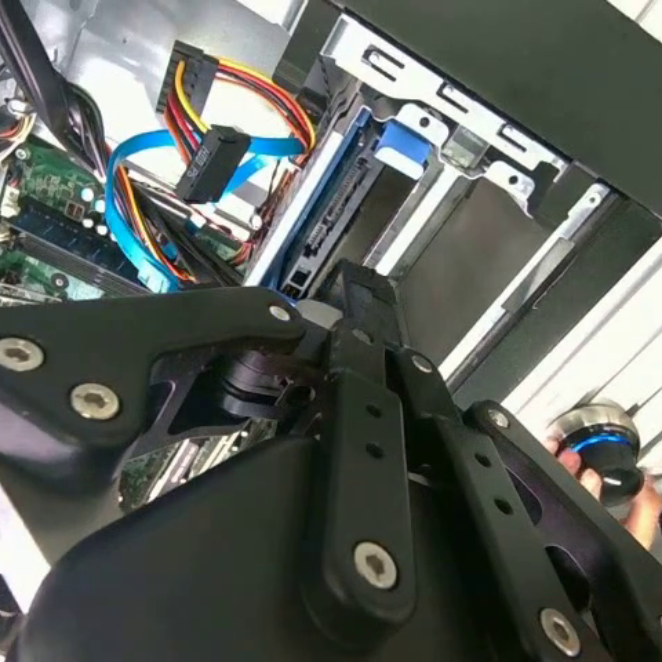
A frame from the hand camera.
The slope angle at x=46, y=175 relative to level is 1°.
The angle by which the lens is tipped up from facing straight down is 31°.
